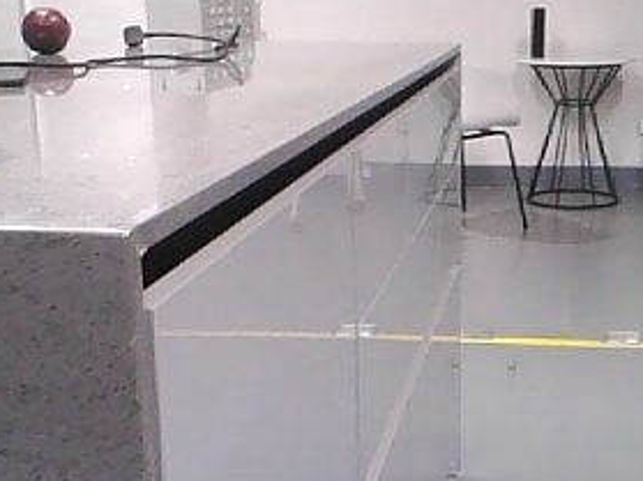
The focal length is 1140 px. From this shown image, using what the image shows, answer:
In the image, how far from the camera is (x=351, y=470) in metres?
1.225

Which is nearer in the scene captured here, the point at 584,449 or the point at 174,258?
the point at 174,258

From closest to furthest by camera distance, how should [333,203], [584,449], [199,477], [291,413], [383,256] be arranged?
[199,477], [291,413], [333,203], [383,256], [584,449]

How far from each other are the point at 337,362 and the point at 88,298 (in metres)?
0.528

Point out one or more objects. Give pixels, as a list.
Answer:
- grey counter (162, 136)

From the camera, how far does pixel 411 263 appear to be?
1.666m

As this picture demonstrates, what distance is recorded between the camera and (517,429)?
111.60 inches

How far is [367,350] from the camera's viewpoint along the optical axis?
1.309 m

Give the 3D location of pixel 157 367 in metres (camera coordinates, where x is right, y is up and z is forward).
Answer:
(-0.092, -0.072, 0.663)

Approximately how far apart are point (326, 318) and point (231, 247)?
303 mm

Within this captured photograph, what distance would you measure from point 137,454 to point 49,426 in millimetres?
51

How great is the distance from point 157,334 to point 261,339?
204 millimetres

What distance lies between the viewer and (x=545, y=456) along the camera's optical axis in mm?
2657

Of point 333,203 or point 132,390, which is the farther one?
point 333,203

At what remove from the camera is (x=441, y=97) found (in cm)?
200.9

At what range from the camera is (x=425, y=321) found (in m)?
1.854

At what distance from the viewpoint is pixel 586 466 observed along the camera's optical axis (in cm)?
259.8

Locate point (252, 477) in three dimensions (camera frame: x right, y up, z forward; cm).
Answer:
(-5.0, -17.3, 83.6)
